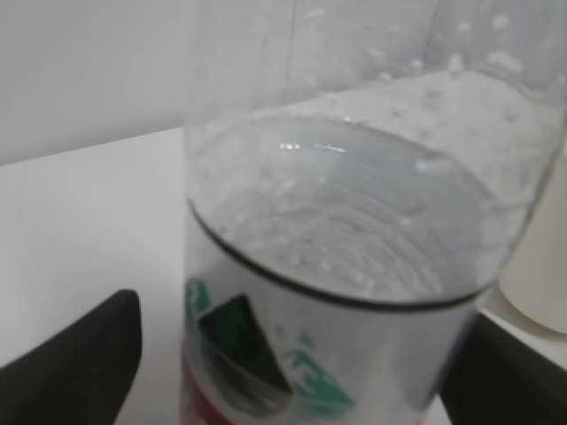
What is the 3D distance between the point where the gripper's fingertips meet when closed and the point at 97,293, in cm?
12.7

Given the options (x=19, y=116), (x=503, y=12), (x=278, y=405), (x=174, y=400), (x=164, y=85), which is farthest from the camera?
(x=503, y=12)

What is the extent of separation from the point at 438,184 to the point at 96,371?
0.299 m

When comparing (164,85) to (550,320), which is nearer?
(550,320)

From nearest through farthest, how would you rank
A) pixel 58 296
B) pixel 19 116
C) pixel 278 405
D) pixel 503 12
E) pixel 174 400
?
pixel 278 405
pixel 174 400
pixel 58 296
pixel 19 116
pixel 503 12

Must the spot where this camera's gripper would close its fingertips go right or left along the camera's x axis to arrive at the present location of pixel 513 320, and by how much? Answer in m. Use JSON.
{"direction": "right", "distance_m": 0.116}

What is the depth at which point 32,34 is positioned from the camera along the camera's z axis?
28.0 cm

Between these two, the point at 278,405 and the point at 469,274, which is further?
the point at 469,274

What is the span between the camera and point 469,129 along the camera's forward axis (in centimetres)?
45.7

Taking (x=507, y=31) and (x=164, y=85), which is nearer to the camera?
(x=164, y=85)

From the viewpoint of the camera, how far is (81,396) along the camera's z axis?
0.087 m

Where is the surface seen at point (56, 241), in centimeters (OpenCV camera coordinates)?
(-12.3, 2.4, 23.8)

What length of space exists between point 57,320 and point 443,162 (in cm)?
31.6

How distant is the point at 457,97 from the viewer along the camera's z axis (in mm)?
532

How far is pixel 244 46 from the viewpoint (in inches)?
15.85

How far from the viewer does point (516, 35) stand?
1.709ft

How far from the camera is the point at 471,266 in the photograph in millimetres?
255

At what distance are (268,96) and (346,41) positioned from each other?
0.102 meters

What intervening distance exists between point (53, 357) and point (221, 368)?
0.034 metres

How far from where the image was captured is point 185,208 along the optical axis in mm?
278

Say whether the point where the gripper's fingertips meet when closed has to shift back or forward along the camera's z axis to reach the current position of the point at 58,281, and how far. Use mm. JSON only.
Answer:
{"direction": "forward", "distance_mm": 93}

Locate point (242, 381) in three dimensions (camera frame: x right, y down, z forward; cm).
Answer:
(-0.7, 3.0, 7.2)

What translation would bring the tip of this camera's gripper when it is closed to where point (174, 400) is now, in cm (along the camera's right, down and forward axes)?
(-4.4, 4.5, 4.6)

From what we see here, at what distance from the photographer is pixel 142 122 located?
36.5 cm

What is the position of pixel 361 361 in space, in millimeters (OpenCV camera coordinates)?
(11, 24, 64)

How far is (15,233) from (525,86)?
56.4 centimetres
